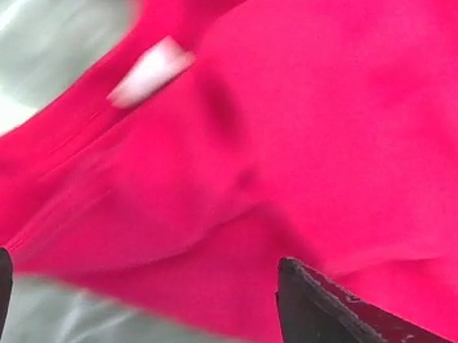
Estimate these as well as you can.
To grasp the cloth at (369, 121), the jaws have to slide right.
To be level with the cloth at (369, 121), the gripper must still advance 11 cm.
